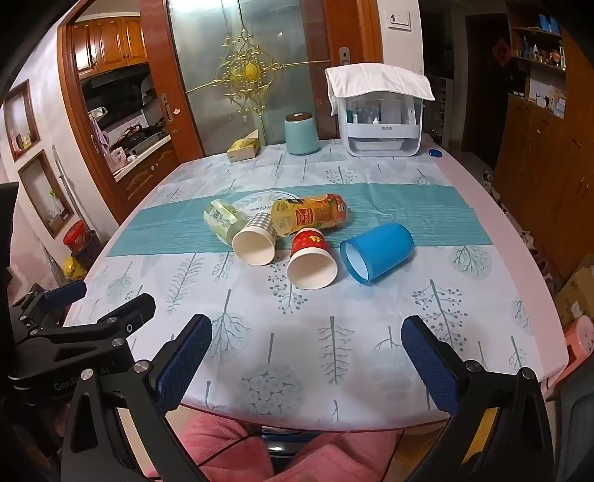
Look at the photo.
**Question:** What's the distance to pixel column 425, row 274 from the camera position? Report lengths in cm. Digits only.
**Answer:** 37.9

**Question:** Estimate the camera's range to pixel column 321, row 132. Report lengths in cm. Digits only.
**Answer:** 96.4

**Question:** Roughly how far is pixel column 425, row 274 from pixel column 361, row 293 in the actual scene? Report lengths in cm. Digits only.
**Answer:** 13.1

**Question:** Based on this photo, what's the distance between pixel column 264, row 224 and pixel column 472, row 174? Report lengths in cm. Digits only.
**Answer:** 331.7

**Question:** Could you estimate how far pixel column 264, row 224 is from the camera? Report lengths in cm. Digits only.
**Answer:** 42.6

